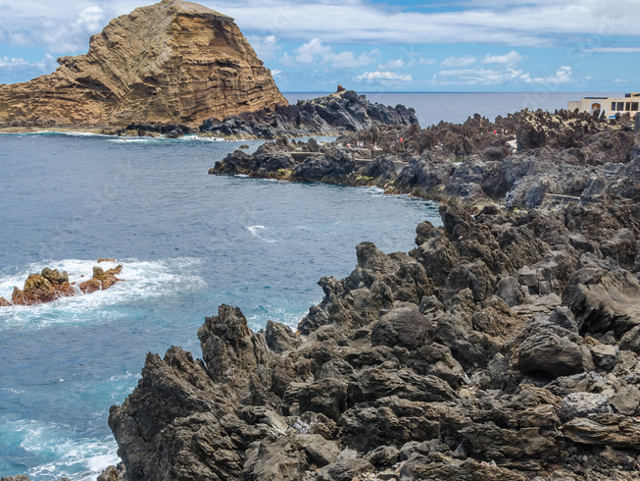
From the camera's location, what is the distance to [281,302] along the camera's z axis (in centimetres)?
4095

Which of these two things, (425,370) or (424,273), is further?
(424,273)

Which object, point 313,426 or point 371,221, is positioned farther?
point 371,221

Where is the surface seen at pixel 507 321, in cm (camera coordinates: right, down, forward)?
(568, 247, 2098)

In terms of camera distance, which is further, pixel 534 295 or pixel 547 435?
pixel 534 295

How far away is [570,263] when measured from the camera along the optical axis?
27.5 metres

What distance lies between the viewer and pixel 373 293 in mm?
27928

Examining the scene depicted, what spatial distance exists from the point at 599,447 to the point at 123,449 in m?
11.6

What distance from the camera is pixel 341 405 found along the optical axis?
16.6 metres

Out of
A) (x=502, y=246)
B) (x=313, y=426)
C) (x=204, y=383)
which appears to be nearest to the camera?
(x=313, y=426)

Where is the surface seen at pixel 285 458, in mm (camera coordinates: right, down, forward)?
(-651, 4128, 12845)

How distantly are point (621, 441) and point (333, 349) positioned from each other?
10270 mm

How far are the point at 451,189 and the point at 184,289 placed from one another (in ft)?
136

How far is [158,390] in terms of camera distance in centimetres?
1773

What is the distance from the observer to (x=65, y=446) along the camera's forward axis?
80.0 feet

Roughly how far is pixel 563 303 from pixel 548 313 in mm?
642

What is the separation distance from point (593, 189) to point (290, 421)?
145ft

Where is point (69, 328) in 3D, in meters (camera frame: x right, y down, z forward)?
(-13.55, 4.74, 36.47)

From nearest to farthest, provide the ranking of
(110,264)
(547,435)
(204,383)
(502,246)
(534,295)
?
(547,435) < (204,383) < (534,295) < (502,246) < (110,264)

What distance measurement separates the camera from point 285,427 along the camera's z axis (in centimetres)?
1557

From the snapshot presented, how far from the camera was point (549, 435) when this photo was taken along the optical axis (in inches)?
462

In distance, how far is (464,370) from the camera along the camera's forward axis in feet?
60.6

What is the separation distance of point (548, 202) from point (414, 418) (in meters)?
47.8
